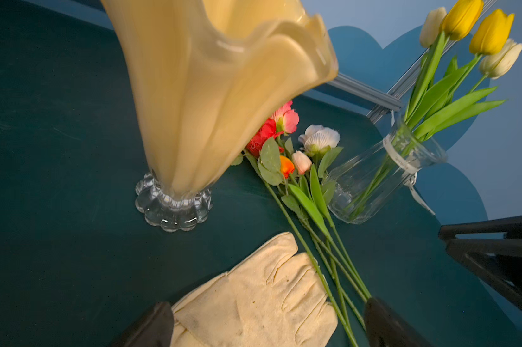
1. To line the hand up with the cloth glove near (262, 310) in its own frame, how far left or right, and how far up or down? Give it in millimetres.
9 mm to the left and 147 mm down.
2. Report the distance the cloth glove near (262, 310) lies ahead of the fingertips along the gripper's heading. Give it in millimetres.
91 mm.
